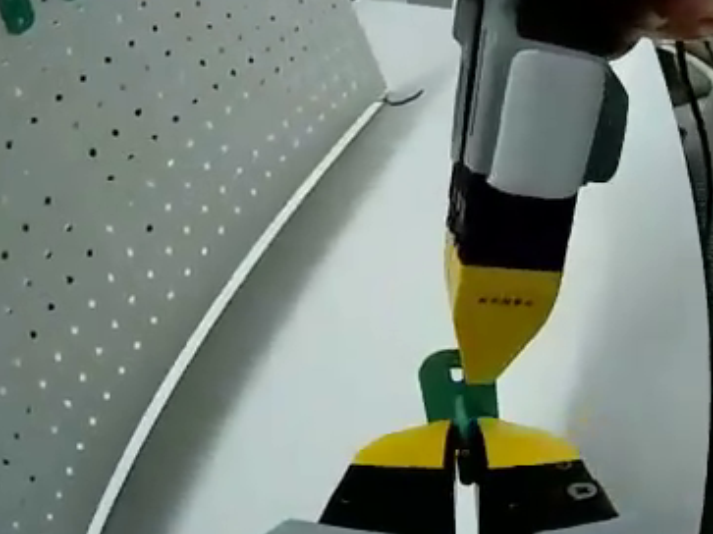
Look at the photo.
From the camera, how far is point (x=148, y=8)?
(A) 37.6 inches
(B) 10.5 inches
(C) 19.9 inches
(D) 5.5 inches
B
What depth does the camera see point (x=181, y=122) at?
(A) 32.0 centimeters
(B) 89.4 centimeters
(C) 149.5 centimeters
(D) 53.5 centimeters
A
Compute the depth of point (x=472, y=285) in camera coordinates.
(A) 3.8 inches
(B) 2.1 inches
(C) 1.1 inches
A
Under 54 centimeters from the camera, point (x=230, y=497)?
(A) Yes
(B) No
A
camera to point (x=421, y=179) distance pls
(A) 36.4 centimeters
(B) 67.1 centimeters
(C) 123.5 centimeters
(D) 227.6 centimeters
A
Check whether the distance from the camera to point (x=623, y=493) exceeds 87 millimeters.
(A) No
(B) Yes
B
